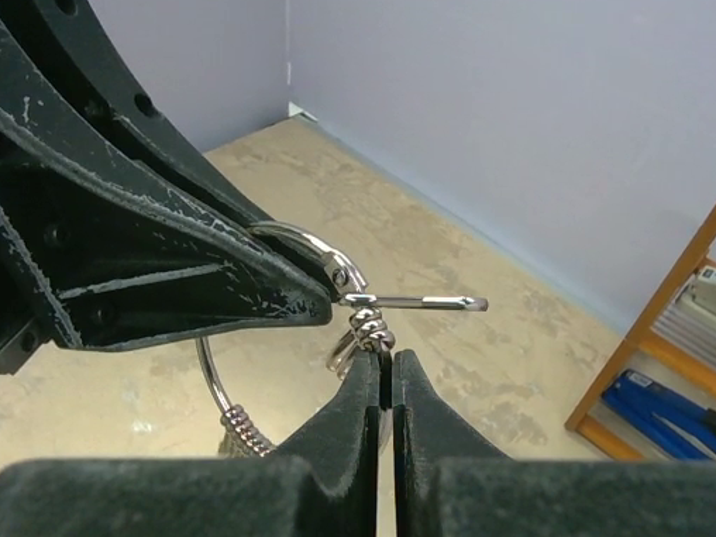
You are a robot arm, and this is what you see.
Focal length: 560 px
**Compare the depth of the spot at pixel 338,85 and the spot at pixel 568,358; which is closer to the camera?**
That's the spot at pixel 568,358.

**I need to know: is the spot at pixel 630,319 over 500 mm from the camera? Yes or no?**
yes

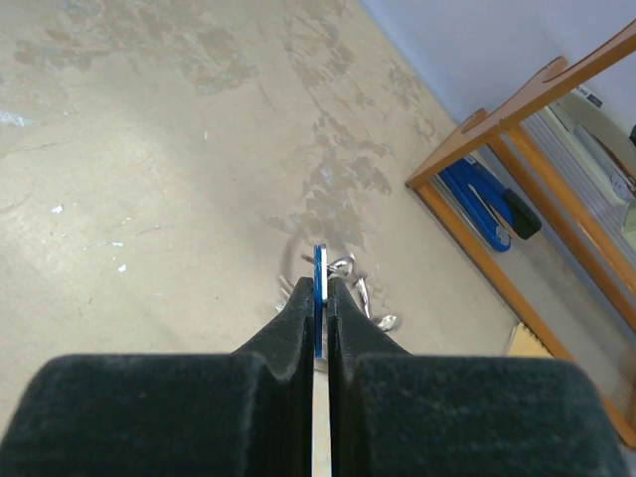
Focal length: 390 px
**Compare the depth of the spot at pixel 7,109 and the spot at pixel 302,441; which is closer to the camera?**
That's the spot at pixel 302,441.

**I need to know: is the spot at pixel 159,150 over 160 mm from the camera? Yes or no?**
yes

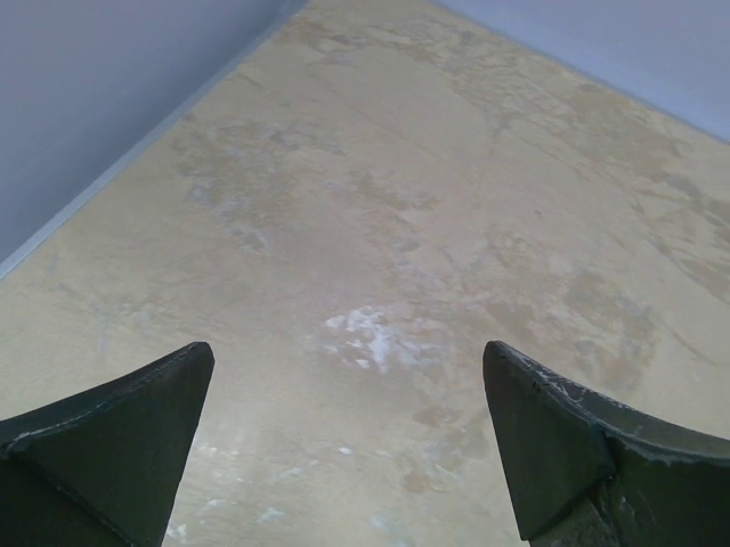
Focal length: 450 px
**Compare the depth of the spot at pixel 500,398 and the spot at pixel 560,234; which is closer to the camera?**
That's the spot at pixel 500,398.

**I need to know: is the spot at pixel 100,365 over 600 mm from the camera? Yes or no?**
no

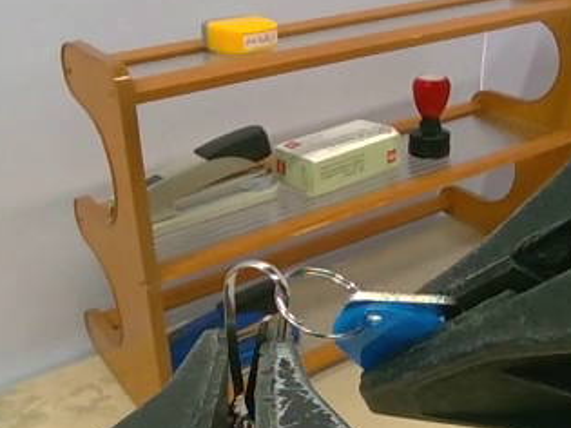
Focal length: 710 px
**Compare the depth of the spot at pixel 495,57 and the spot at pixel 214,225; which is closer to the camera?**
That's the spot at pixel 214,225.

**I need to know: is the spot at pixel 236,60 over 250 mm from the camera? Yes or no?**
yes

